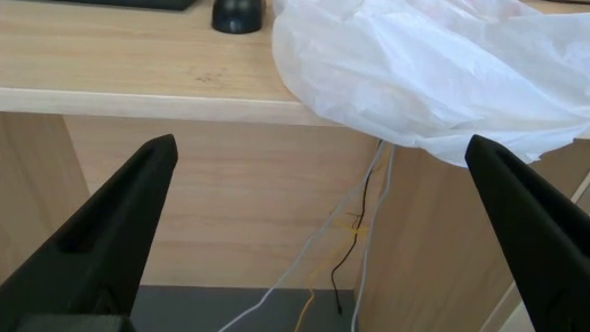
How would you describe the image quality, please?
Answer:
Slightly soft and low resolution
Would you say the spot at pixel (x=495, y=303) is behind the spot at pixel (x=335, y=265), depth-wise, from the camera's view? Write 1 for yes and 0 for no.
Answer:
0
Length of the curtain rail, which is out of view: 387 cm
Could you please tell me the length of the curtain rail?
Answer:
387 cm
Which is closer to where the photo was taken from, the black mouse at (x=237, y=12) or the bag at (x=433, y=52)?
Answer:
the bag
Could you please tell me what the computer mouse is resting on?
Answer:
The computer mouse is resting on the light wooden desk.
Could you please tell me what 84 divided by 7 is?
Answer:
84 divided by 7 is 12.
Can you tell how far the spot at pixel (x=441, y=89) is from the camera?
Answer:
208mm
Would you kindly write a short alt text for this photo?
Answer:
A wooden desk seen between two dark gripper fingers, with a crumpled plastic bag on top and loose cables hanging below.
